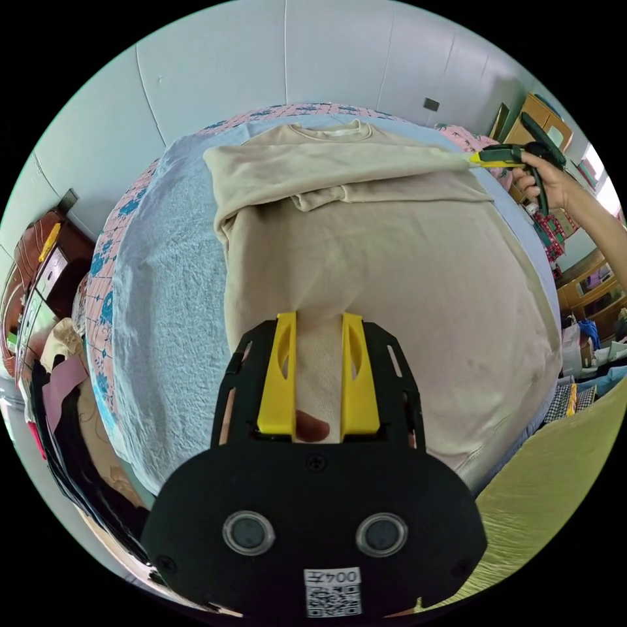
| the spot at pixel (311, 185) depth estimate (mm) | 230 |
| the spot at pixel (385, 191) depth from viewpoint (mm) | 271 |
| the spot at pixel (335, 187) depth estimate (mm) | 248 |
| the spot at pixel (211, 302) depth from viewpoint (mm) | 219 |
